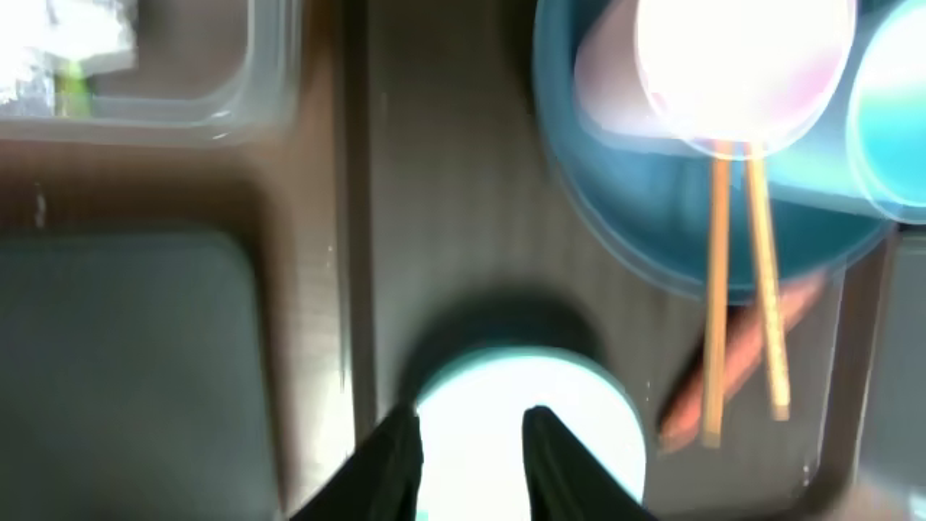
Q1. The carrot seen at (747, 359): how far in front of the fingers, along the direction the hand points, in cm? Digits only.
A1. 12.8

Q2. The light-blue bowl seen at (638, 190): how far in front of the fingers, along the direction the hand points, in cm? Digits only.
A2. 16.0

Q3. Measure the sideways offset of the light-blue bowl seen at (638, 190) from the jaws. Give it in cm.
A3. right: 8.8

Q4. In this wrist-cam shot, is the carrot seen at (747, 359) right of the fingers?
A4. Yes.

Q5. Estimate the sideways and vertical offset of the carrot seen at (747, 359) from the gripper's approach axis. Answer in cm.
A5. right: 14.8 / down: 8.2

